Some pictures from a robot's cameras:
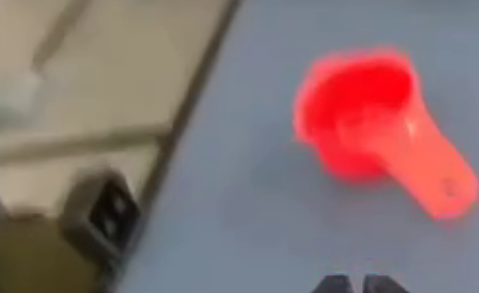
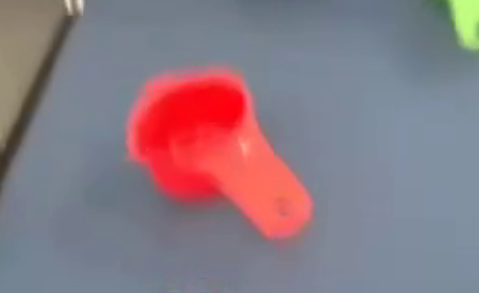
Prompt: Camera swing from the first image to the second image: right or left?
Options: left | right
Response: right

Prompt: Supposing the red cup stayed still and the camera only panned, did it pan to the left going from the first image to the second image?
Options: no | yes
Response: no

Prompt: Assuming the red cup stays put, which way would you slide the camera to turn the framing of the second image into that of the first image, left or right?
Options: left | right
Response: left

